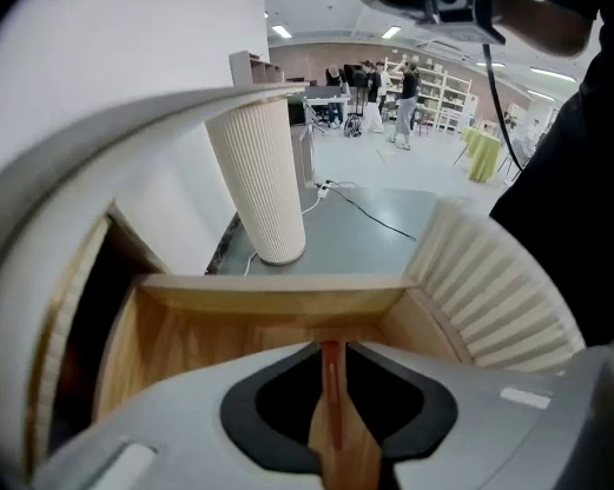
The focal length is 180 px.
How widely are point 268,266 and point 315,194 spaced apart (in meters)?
0.720

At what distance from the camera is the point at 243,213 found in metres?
0.812

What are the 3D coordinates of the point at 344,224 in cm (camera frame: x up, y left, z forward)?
(13.7, -24.3, 113.6)

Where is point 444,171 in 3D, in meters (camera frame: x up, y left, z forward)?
(1.275, -2.221, 2.314)

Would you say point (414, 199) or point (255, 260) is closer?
point (255, 260)

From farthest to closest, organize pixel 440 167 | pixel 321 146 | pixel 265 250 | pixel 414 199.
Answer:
pixel 321 146 > pixel 440 167 > pixel 414 199 > pixel 265 250

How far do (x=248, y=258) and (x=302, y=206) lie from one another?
54.7 cm

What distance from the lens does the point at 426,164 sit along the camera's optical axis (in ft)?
8.191

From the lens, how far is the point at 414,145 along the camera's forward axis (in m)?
3.087

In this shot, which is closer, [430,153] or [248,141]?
[248,141]

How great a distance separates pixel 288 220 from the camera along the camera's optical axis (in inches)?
33.44

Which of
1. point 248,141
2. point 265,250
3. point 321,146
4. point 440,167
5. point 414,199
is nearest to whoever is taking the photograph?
point 248,141

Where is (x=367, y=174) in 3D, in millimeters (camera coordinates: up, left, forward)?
(1012, -829, 2353)

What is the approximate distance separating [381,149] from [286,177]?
3067 mm

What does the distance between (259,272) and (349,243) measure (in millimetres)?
541

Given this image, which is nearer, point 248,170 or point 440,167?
point 248,170

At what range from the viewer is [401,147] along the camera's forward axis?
2969 millimetres

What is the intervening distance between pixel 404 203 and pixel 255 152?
1.113 metres

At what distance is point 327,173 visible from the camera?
247.6 cm

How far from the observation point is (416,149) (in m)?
2.938

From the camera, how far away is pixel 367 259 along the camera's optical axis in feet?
3.074

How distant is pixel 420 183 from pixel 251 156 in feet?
7.853

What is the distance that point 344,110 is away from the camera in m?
3.755
